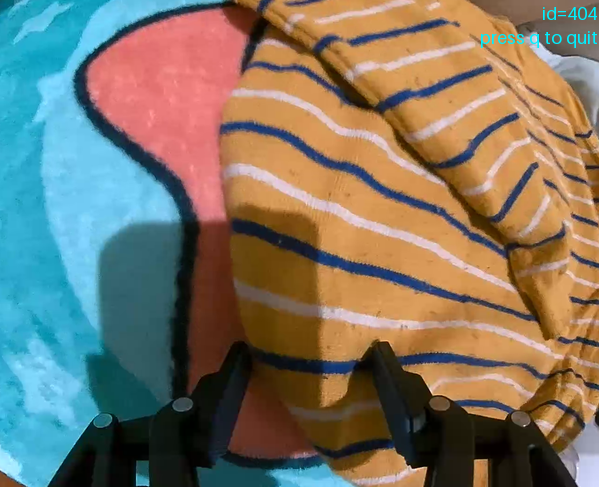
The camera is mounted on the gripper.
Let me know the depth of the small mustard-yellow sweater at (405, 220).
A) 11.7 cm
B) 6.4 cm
A
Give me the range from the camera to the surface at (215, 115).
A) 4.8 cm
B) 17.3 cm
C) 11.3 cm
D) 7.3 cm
C
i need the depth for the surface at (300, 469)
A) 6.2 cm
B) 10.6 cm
B
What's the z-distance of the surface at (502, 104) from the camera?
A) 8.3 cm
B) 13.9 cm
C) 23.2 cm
B
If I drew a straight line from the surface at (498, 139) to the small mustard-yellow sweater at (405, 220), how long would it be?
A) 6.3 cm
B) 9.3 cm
B
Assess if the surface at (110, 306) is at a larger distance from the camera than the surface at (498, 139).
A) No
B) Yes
A
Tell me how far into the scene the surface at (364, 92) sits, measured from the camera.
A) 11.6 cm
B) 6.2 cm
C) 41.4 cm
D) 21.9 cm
A
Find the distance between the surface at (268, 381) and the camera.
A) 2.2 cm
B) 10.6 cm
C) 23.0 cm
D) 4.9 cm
B
